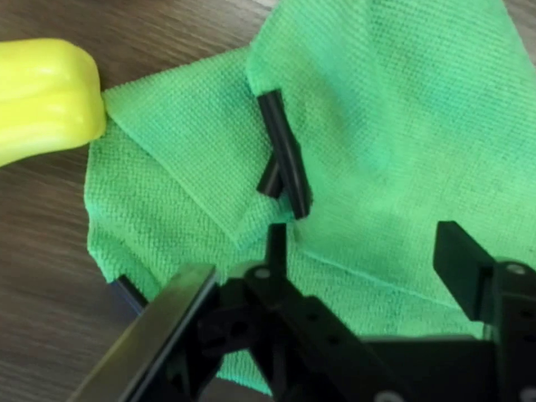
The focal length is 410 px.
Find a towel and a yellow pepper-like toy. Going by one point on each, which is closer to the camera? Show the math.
Towel: pixel (422, 119), depth ≈ 17.5 cm
Yellow pepper-like toy: pixel (20, 88), depth ≈ 14.3 cm
Depths: 14.3 < 17.5
Closer: yellow pepper-like toy
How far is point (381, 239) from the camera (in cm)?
18.2
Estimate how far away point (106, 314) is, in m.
0.190
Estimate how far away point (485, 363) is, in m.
0.088
